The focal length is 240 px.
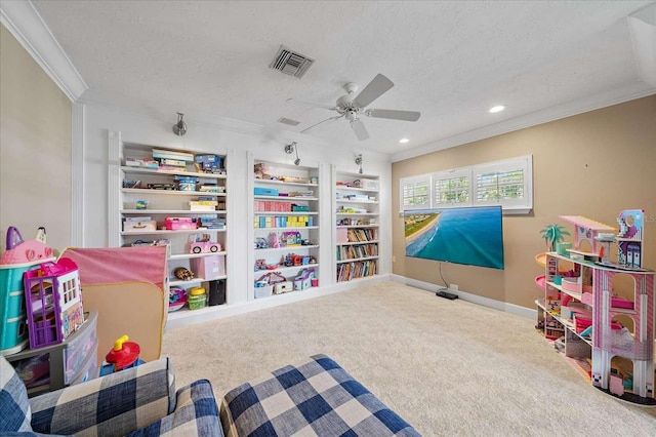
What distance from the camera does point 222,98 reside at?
8.36 feet

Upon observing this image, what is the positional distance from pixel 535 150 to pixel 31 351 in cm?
443

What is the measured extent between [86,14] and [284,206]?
8.54ft

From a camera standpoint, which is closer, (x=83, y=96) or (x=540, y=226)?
(x=83, y=96)

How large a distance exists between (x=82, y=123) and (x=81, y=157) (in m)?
0.34

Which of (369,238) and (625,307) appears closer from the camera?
(625,307)

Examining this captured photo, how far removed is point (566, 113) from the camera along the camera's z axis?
2.66 meters

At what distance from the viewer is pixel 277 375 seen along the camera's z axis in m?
1.17

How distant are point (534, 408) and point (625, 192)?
2242mm

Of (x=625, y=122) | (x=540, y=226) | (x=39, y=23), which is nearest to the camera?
(x=39, y=23)

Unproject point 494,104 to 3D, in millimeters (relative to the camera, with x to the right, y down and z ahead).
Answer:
(1812, -1243, 2654)

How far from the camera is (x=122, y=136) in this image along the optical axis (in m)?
2.63

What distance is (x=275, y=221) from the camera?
3.63 m

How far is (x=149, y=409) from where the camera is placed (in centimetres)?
90

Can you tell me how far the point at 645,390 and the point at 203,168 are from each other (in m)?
4.31

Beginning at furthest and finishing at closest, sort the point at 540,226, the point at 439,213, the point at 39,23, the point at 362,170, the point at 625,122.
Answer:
the point at 362,170 → the point at 439,213 → the point at 540,226 → the point at 625,122 → the point at 39,23

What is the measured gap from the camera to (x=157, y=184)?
2871 millimetres

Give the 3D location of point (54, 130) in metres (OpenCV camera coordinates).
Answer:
(-2.29, -0.74, 2.05)

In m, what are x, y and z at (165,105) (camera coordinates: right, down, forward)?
(-1.75, -1.22, 2.63)

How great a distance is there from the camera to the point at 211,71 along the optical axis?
2.07 meters

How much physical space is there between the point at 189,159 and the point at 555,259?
407 centimetres

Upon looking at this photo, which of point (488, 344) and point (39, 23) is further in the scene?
point (488, 344)

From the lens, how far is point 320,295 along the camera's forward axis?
3.86 metres
